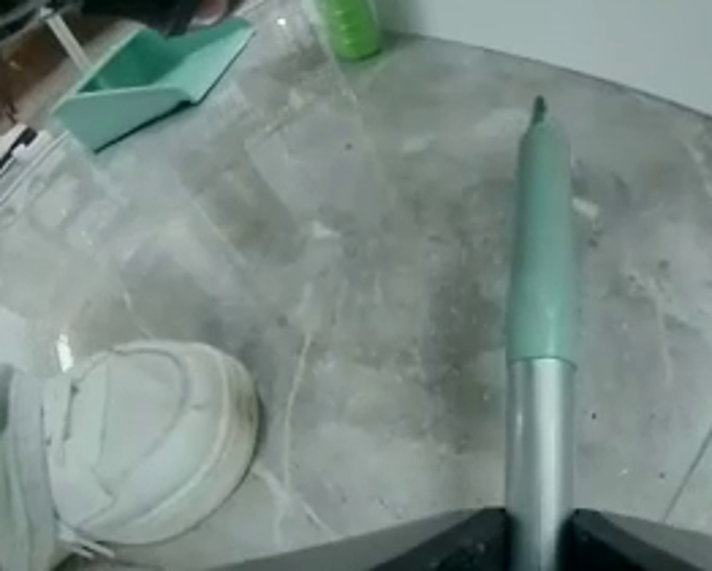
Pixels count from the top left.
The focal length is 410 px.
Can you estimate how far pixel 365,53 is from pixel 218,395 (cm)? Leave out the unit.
37.1
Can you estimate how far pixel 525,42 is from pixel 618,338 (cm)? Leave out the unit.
28.8
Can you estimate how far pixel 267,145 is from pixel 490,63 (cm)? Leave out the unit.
21.0
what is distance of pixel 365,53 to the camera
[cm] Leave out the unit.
42.5
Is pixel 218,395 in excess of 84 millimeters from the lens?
Yes
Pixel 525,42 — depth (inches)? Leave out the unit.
12.4
